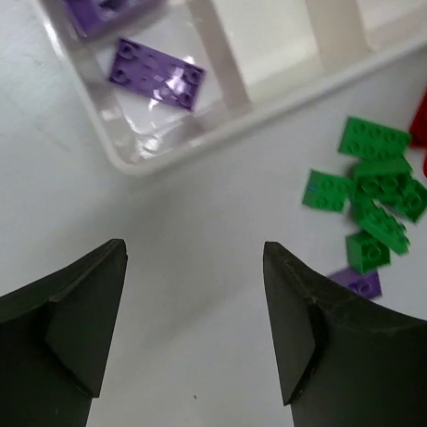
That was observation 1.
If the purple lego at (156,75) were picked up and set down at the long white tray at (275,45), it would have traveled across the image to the right.
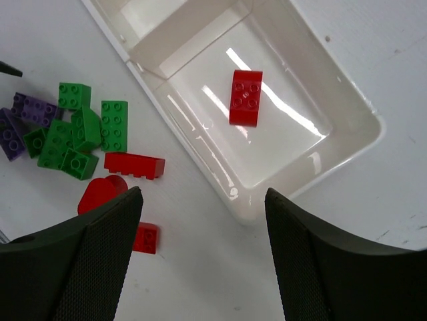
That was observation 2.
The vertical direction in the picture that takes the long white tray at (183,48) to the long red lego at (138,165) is down.
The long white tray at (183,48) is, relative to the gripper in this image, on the left.
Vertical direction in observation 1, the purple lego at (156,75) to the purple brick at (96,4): up.
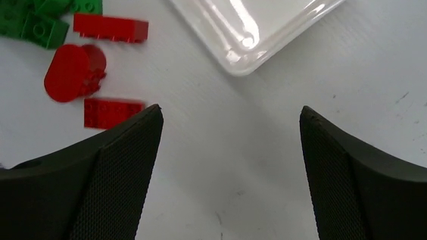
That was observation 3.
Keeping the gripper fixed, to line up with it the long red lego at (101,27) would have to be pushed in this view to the right.
